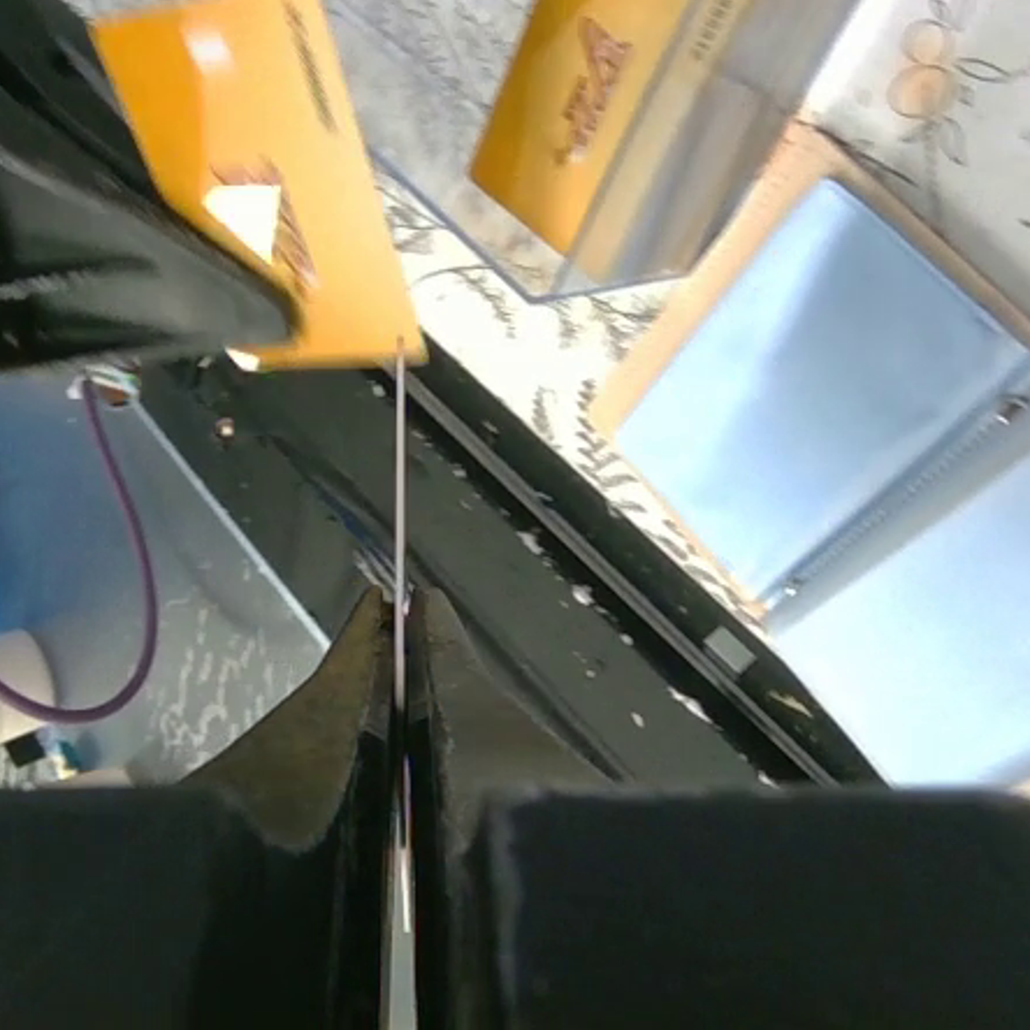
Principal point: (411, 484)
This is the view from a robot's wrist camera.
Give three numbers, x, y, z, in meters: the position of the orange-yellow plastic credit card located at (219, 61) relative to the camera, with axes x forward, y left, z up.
(0.202, 0.039, 0.085)
